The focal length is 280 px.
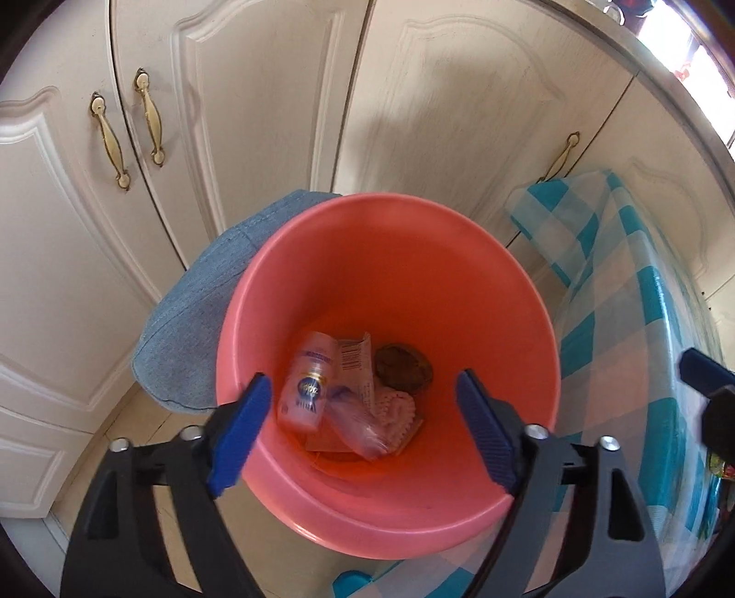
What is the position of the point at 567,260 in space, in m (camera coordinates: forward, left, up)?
(0.358, -0.323, 0.064)

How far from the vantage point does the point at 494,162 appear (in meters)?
0.399

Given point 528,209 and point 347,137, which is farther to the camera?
point 347,137

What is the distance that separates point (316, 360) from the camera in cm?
26.1

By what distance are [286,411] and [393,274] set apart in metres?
0.156

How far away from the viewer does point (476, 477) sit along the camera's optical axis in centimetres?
15.6

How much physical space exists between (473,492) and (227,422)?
0.497 feet

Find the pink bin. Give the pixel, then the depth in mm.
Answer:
[519, 294], 192 mm

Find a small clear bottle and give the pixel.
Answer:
[305, 386]

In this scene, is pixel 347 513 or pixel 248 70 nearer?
pixel 347 513

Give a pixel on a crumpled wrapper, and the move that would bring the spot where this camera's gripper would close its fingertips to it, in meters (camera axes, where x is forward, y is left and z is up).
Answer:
[356, 359], offset (0.190, 0.008, -0.033)

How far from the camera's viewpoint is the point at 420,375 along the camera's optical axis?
0.323m

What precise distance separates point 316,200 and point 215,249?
0.086 meters

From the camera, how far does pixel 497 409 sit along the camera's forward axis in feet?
0.267

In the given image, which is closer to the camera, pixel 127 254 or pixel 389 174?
pixel 127 254

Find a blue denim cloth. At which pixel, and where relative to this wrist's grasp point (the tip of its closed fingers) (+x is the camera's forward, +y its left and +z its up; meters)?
(193, 331), offset (0.037, 0.116, 0.013)

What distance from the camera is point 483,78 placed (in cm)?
30.1

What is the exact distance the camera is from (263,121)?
0.347 m

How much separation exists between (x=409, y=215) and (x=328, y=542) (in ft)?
0.677

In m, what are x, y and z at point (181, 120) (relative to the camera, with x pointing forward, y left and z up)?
(0.231, 0.215, 0.214)

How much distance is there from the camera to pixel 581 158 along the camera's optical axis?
0.293 meters
